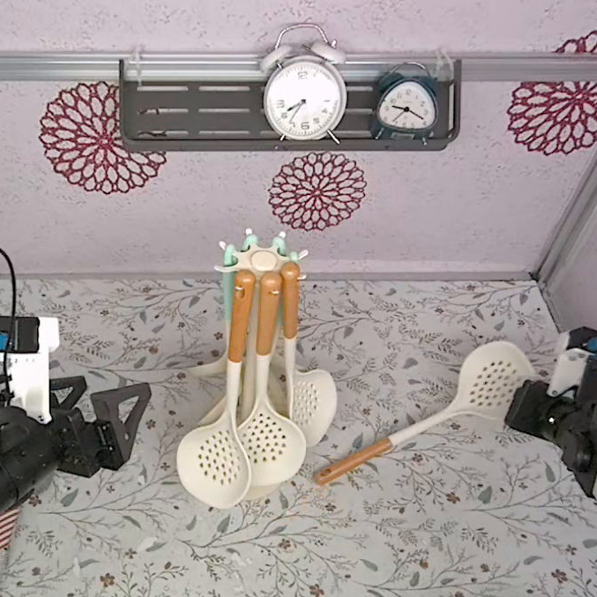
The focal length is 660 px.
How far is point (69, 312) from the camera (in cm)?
118.8
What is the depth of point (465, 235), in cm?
122.6
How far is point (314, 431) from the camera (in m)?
0.933
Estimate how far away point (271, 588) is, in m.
0.869
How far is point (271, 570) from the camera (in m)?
0.889
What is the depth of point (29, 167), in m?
1.095
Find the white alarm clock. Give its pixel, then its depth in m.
(306, 93), 0.889 m
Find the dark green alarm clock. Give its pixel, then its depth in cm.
(408, 107), 91.3 cm
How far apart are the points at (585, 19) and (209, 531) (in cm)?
88.9
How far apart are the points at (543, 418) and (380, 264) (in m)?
0.544
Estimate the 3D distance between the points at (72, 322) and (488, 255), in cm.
79.8
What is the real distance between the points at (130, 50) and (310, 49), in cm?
25.1
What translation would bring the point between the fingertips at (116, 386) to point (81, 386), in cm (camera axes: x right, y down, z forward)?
-3.9, 0.1, 2.0
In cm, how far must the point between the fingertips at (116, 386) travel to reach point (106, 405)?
9.8
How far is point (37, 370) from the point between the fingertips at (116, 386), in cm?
11.0
